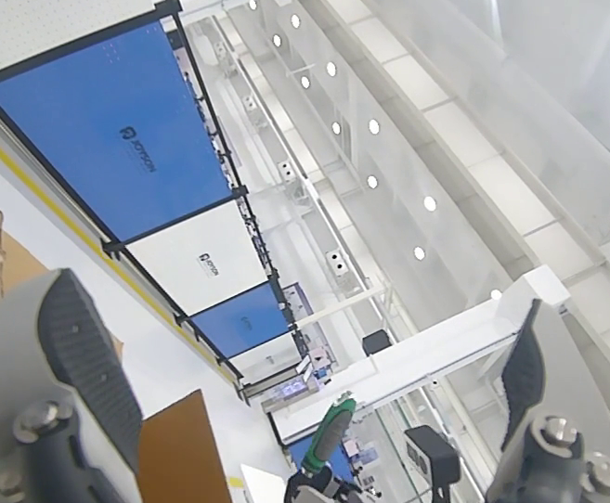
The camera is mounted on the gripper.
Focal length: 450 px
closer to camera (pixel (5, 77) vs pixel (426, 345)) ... pixel (5, 77)
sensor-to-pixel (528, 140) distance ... 5.8 m
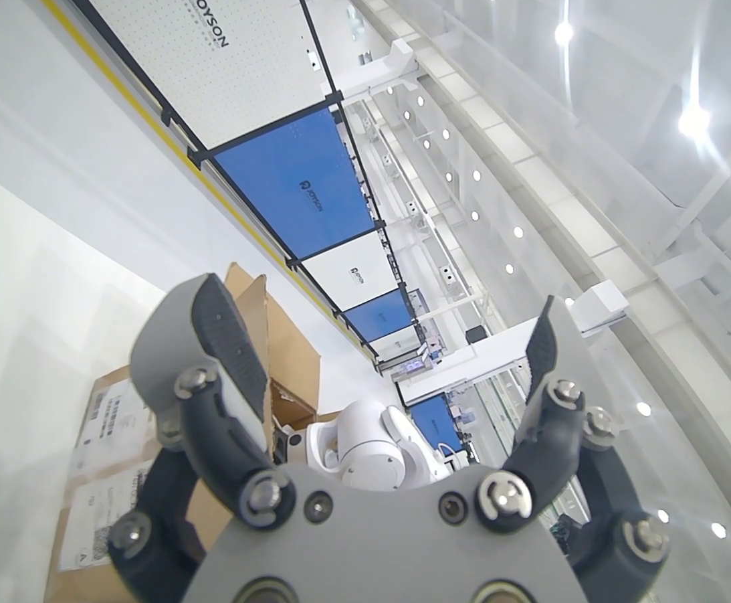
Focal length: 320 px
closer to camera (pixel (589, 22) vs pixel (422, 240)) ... pixel (589, 22)
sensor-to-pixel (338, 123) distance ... 2.3 m
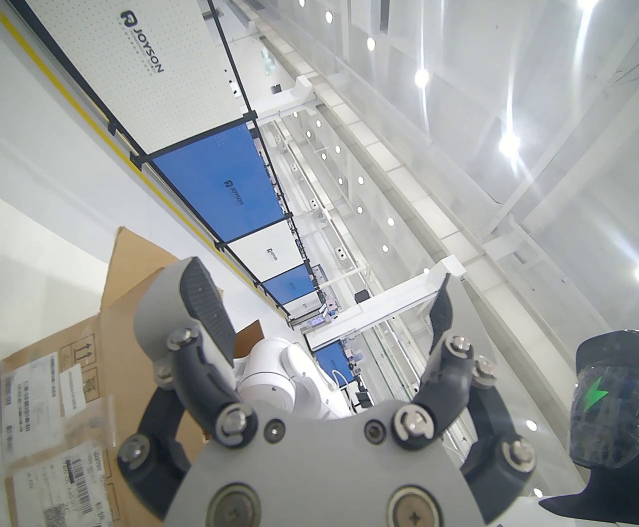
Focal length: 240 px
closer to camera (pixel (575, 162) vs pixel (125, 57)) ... pixel (125, 57)
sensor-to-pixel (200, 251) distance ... 2.7 m
